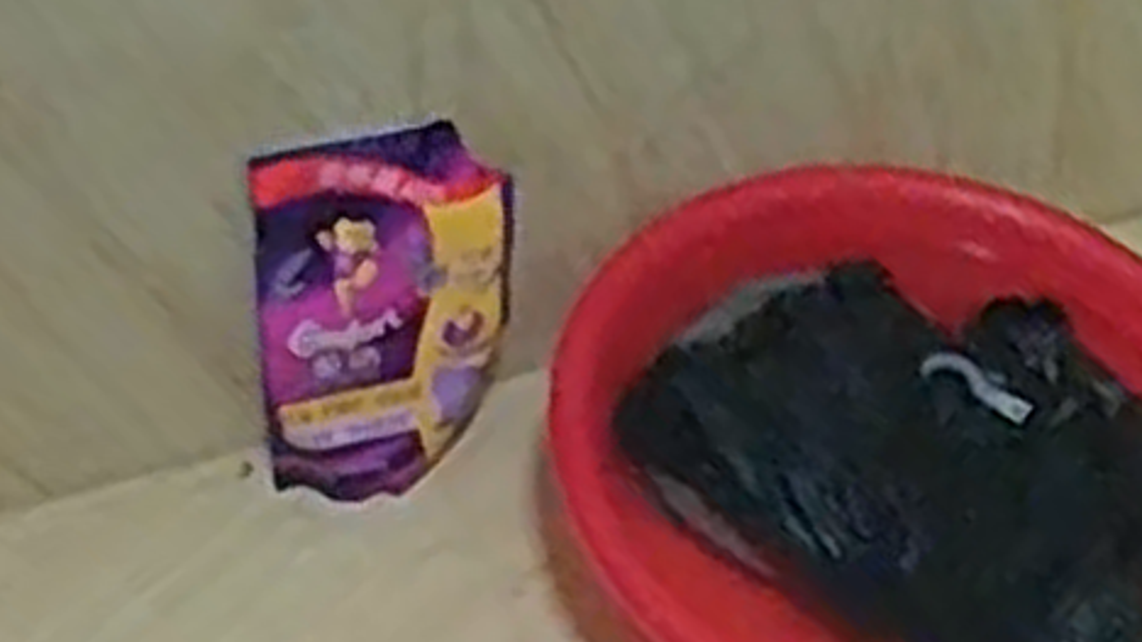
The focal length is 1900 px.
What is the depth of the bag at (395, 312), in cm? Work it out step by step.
Edges: (375, 133), (375, 498)
Actual span ≈ 18.8 cm
Span in pixels = 498 - 133 = 365 px
Depth = focal length · actual span / span in pixels = 1900 · 18.8 / 365 = 97.9 cm
